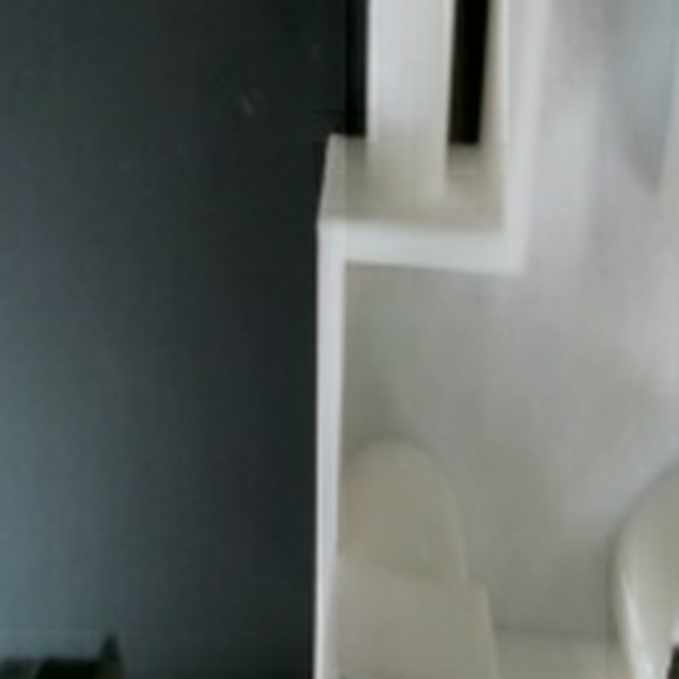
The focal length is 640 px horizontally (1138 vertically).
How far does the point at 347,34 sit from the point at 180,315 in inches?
2.05

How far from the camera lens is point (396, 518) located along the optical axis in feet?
0.437

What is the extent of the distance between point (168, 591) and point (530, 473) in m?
0.092

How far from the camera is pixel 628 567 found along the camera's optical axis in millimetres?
150

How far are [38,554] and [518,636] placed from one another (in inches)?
4.80

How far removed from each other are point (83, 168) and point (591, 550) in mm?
127

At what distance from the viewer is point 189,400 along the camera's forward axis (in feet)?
0.500

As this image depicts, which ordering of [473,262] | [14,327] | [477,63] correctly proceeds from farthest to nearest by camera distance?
1. [14,327]
2. [477,63]
3. [473,262]

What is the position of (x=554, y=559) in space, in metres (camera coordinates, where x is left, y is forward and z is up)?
(-0.053, 0.156, -0.030)

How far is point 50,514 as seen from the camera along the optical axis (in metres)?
0.162

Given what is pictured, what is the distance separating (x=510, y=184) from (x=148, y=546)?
0.105 metres

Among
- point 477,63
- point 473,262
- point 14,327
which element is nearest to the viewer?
point 473,262

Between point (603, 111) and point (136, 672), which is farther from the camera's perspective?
point (136, 672)

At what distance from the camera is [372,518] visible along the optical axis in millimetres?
133

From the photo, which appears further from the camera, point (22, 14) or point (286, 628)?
point (286, 628)

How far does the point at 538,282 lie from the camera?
0.140m

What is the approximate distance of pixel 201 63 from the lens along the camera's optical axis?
133 mm

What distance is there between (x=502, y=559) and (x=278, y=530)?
0.055m

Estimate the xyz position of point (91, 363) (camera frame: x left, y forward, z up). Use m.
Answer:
(0.058, 0.152, -0.003)

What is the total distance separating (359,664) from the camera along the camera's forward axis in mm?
110

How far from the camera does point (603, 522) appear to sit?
0.153 meters

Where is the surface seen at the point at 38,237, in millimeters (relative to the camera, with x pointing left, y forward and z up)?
(67, 145, 13)
